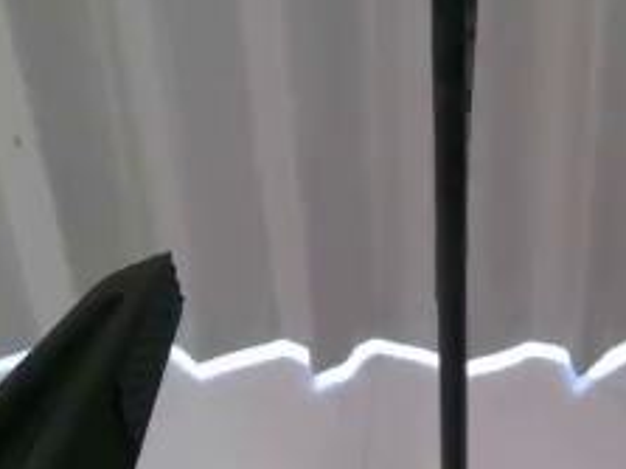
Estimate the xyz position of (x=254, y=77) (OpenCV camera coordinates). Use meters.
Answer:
(-0.072, -0.211, 1.285)

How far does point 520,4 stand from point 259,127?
1.294 ft

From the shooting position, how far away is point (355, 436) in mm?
1288

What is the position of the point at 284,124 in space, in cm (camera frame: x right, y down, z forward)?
(-3.1, -14.9, 129.4)

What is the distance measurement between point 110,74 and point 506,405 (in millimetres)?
725

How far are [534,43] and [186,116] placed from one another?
486 millimetres

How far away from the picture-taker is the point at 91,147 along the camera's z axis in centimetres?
135.0

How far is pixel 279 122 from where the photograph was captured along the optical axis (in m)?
1.30

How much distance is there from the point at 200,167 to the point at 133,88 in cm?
13.7

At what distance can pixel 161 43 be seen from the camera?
127.0cm

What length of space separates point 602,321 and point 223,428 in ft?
1.95

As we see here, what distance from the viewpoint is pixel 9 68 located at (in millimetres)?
1292

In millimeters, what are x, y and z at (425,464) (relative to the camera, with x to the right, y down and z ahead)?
(156, 315, 1223)

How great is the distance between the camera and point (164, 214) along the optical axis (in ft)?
4.57

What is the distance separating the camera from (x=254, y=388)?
1396mm

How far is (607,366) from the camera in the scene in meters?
1.38

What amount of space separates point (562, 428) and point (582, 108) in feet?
1.49

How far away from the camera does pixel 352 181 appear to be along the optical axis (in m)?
1.33
